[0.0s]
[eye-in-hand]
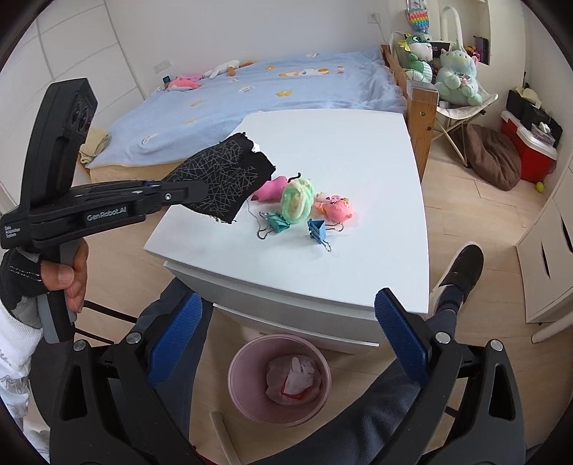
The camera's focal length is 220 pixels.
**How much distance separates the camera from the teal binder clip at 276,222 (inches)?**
roughly 9.1 inches

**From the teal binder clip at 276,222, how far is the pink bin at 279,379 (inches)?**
roughly 19.3 inches

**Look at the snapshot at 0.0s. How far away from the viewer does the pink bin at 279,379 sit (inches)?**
roughly 19.7 inches

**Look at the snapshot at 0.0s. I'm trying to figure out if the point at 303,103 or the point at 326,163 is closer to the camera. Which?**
the point at 326,163

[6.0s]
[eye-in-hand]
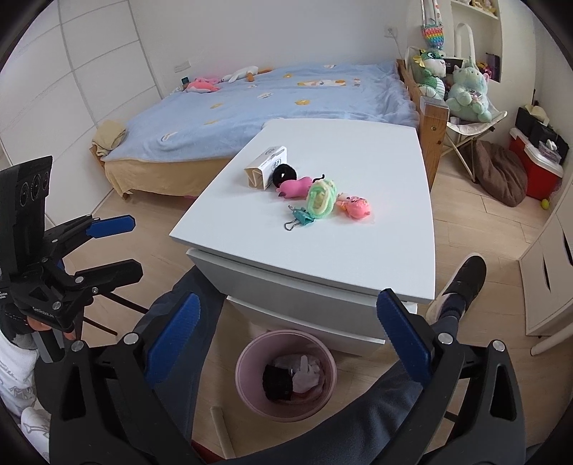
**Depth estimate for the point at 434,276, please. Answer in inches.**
roughly 7.3 inches

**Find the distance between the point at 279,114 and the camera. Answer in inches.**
roughly 26.1 inches

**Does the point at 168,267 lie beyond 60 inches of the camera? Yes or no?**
no

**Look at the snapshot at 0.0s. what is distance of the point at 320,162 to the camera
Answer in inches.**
roughly 11.6 inches

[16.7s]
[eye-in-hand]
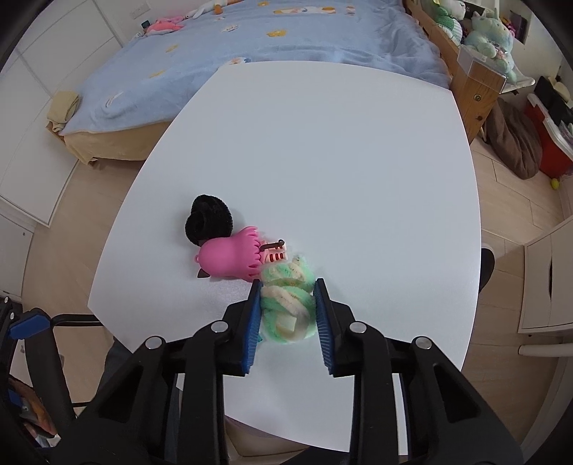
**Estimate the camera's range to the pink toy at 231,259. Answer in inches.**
roughly 5.3 inches

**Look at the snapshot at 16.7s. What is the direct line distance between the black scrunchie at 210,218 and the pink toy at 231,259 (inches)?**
roughly 1.3 inches

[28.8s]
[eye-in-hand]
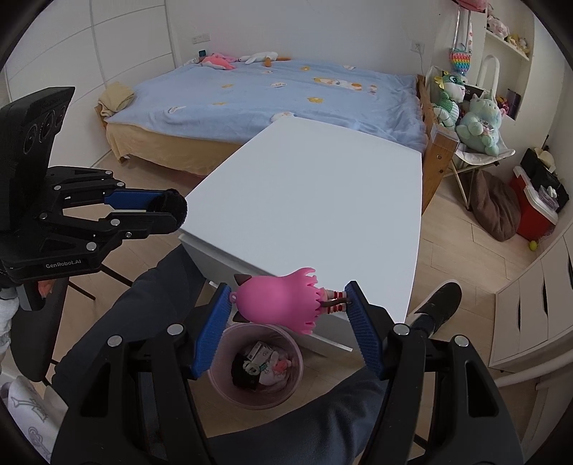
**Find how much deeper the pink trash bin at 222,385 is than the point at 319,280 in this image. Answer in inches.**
roughly 6.5 inches

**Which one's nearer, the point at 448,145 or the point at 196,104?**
the point at 448,145

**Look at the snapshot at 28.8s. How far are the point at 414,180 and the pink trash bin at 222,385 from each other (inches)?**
roughly 23.2 inches

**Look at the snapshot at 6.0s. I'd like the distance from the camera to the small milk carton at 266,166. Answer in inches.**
roughly 11.5 inches

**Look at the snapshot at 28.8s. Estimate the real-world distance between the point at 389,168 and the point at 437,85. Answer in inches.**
roughly 38.3 inches

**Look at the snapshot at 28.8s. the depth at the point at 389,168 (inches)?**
roughly 14.2 inches

